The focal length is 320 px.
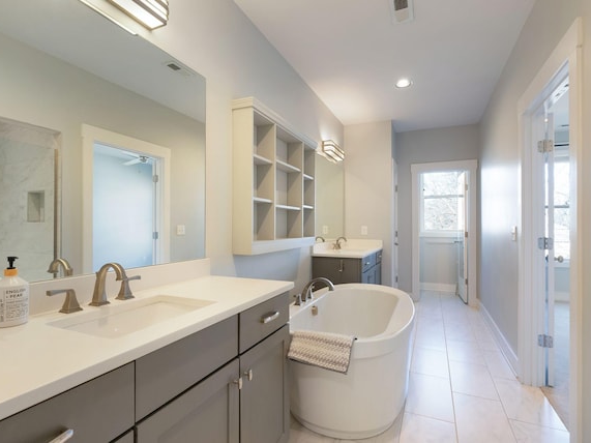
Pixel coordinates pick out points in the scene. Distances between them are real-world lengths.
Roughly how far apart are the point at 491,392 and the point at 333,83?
2925 mm

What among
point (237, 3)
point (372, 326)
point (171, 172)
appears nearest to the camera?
point (171, 172)

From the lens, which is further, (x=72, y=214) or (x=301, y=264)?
(x=301, y=264)

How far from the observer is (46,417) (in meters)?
0.56

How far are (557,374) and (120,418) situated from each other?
307 centimetres

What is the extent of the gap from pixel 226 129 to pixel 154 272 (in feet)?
3.16

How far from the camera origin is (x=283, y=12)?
212 cm

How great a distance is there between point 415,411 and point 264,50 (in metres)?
2.70

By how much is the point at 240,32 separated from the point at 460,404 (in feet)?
9.27

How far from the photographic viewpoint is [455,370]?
2.58 m

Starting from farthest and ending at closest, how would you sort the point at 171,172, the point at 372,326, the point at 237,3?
the point at 372,326 → the point at 237,3 → the point at 171,172

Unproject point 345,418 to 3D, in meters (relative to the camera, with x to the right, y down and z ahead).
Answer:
(0.27, 1.07, 1.72)

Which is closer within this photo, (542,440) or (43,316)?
(43,316)

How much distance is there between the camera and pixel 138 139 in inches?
54.6

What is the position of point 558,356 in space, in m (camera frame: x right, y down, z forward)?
(2.27, 1.17, 2.82)

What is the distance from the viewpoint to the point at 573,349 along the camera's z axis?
1491 millimetres

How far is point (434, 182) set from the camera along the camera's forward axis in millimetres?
5665

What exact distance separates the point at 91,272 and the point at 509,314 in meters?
3.13

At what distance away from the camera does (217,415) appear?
1.03 meters

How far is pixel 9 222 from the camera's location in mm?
939

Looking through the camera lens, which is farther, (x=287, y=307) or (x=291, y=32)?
(x=291, y=32)

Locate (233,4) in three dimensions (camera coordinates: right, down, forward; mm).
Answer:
(-398, -1382, 2001)

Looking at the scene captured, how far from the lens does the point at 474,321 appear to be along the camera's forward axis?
3868mm
